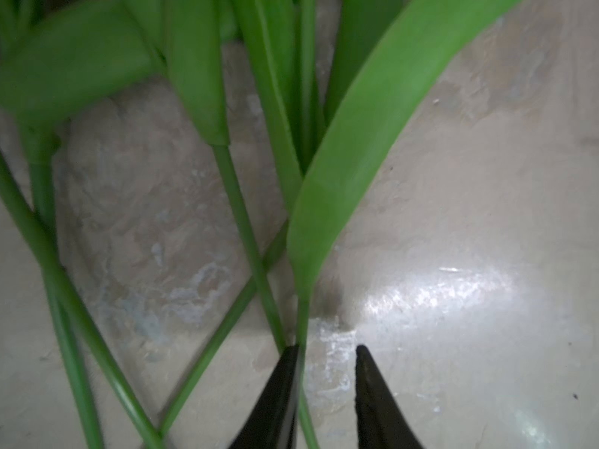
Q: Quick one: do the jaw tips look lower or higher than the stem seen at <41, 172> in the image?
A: lower
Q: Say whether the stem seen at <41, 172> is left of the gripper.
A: yes
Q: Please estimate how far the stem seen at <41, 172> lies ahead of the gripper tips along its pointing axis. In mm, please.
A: 18 mm
